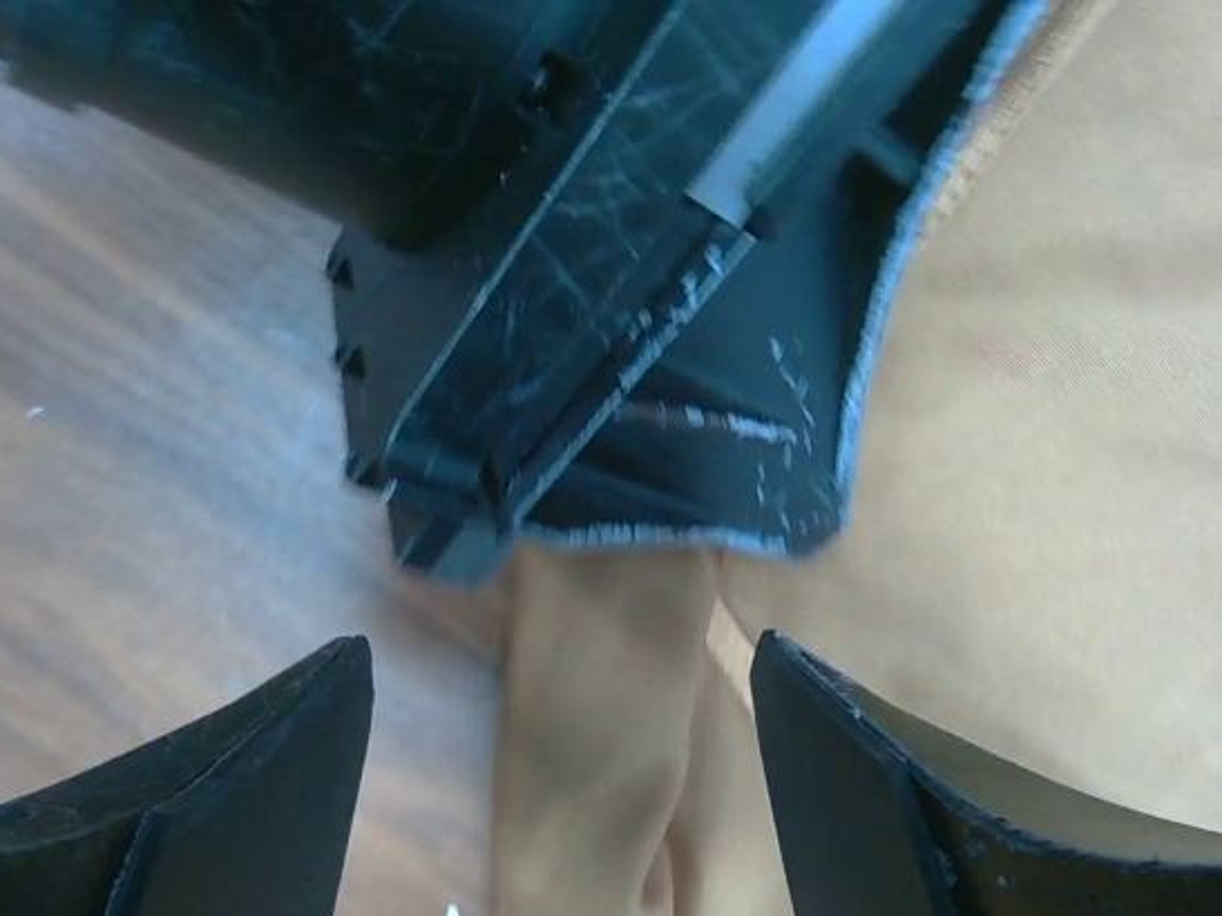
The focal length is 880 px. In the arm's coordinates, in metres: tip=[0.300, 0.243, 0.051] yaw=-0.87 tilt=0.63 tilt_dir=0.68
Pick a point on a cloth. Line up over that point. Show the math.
Cloth: at (1044, 579)
Spot straight below the gripper: (558, 589)
Gap right in the image ≈ 0.104 m
Gap up in the image ≈ 0.002 m
Image right, in the arm's axes = (cos(yaw), sin(yaw)) = (cos(-0.87), sin(-0.87)) = (0.645, -0.764)
Image up, in the arm's axes = (-sin(yaw), cos(yaw)) = (0.764, 0.645)
Move = gap right × image right + gap up × image up = 0.104 × (0.645, -0.764) + 0.002 × (0.764, 0.645) = (0.069, -0.078) m
New position = tip + move = (0.300, 0.243) + (0.069, -0.078) = (0.369, 0.165) m
Length of the move = √(0.069² + (-0.078)²) = 0.104 m
Lined up to begin with (within 0.02 m)? 0.104 ≥ 0.02, so no
